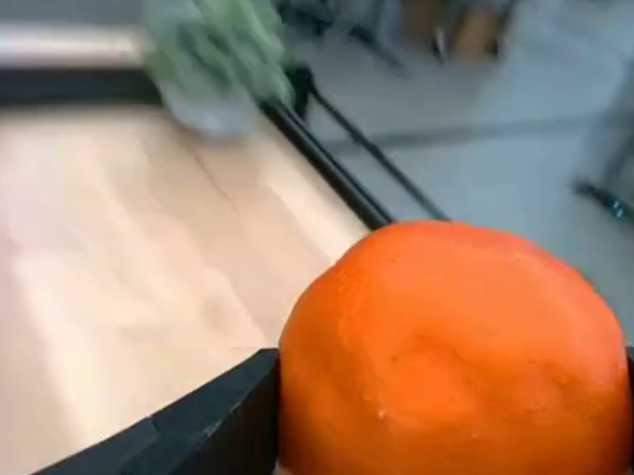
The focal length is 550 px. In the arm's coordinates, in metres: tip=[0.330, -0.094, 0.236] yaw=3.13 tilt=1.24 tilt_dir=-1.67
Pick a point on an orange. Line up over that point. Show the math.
Orange: at (459, 406)
Spot straight below the gripper: (444, 368)
Gap right in the picture ≈ -0.005 m, ignoring height (the point only appears right of the landing spot because of the viewpoint)
Gap up in the picture ≈ -0.022 m
Picture right, in the arm's axes = (cos(yaw), sin(yaw)) = (cos(3.13), sin(3.13)) = (-1.000, 0.012)
Picture up, in the arm's axes = (-sin(yaw), cos(yaw)) = (-0.012, -1.000)
Move = gap right × picture right + gap up × picture up = -0.005 × (-1.000, 0.012) + (-0.022) × (-0.012, -1.000) = (0.005, 0.022) m
Target = tip + move = (0.330, -0.094) + (0.005, 0.022) = (0.335, -0.072) m
Distance to move = √(0.005² + 0.022²) = 0.023 m
Lined up already (within 0.02 m)? 0.023 ≥ 0.02, so no
